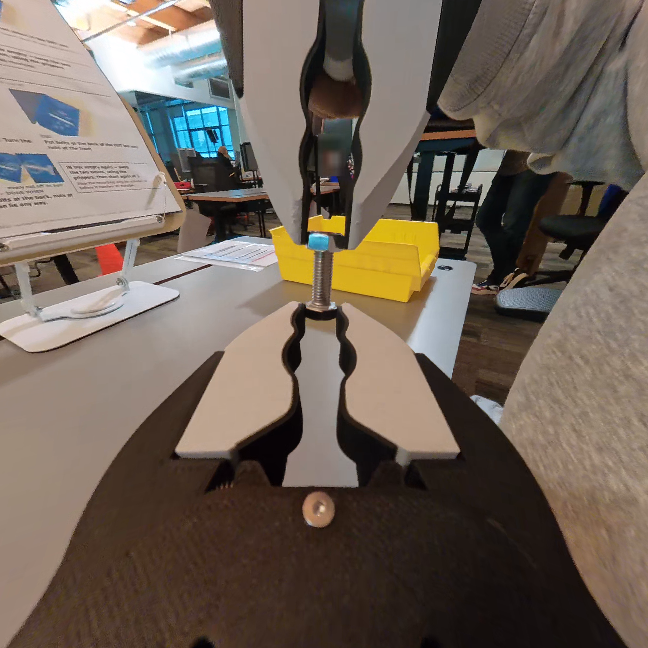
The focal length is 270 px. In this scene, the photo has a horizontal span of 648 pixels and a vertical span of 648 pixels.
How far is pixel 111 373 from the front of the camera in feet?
1.06

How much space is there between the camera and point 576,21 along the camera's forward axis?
0.17 meters

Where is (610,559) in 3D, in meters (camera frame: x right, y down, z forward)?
(0.143, 0.117, 0.135)

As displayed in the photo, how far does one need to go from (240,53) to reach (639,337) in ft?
0.84

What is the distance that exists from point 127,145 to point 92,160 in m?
0.07

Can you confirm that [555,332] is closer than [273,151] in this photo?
No

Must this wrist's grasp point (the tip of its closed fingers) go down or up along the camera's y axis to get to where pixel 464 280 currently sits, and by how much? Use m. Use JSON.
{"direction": "up", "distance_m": 0.079}

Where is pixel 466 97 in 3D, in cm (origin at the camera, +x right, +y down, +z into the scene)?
(10.6, -16.8, 20.1)

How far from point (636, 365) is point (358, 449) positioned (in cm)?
20.9

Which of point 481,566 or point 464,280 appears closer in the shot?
point 481,566

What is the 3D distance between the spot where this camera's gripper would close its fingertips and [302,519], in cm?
10.5

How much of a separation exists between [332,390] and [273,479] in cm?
11.0

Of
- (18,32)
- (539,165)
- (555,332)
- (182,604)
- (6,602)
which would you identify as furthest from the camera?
(18,32)

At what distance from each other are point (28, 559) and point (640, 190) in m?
0.44

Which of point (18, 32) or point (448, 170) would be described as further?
point (448, 170)

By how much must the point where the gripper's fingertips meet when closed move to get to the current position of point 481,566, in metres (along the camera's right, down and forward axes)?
(0.027, 0.048, -0.101)

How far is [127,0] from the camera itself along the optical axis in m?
3.59

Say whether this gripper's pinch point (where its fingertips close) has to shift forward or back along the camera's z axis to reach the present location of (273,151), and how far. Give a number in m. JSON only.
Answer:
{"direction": "back", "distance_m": 0.042}

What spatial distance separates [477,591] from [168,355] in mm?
384

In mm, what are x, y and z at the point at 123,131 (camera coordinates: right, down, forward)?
(-314, -302, 426)

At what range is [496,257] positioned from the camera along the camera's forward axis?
6.569 ft

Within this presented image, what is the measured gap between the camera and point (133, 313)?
452 millimetres

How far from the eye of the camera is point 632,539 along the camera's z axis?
13.0 cm

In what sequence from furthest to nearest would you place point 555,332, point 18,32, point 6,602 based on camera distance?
1. point 18,32
2. point 555,332
3. point 6,602

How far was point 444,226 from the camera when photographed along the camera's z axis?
2.63 meters

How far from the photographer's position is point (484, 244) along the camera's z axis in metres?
3.34

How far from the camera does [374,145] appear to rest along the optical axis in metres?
0.10
